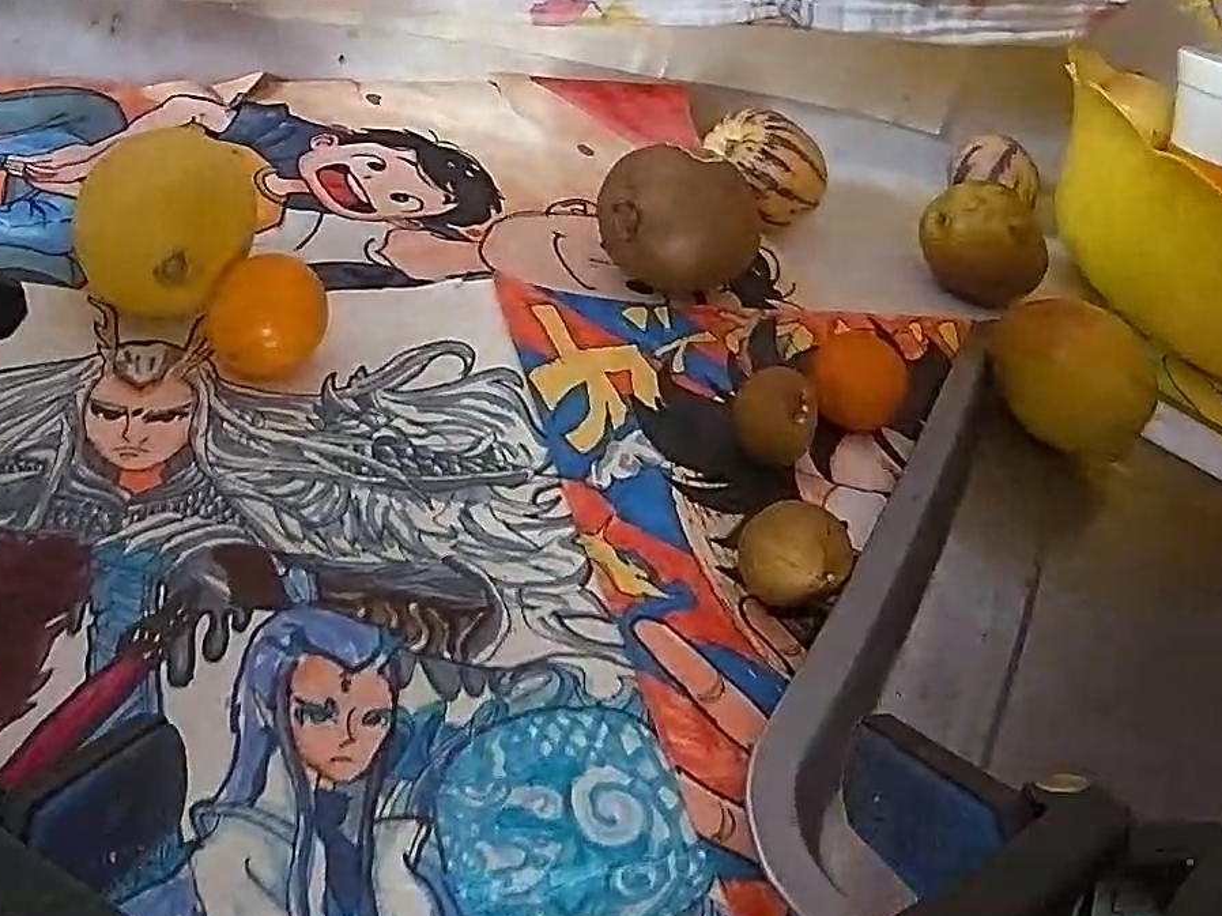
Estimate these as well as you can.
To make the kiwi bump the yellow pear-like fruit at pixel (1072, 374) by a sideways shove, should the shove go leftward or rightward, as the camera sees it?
rightward

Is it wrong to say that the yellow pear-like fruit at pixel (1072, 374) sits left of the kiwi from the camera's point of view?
yes

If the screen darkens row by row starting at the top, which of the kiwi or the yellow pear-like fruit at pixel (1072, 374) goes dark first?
the kiwi

